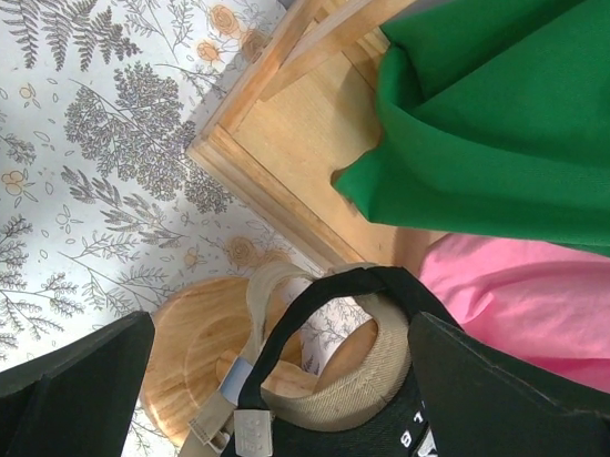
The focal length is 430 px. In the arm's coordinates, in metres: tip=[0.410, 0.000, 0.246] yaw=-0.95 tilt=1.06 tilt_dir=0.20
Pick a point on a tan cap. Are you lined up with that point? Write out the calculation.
Tan cap: pixel (352, 399)
Going straight down, the gripper lands at: (110, 302)
Offset right in the picture ≈ 0.046 m
Offset up in the picture ≈ -0.037 m
Picture right, in the arm's axes = (cos(yaw), sin(yaw)) = (cos(-0.95), sin(-0.95)) = (0.582, -0.813)
Picture up, in the arm's axes = (-sin(yaw), cos(yaw)) = (0.813, 0.582)
Move = offset right × picture right + offset up × picture up = 0.046 × (0.582, -0.813) + (-0.037) × (0.813, 0.582) = (-0.003, -0.059) m
Goal = tip + move = (0.410, 0.000) + (-0.003, -0.059) = (0.407, -0.059) m
Length of the move = √((-0.003)² + (-0.059)²) = 0.059 m
Lined up (within 0.02 m)? 0.059 ≥ 0.02, so no
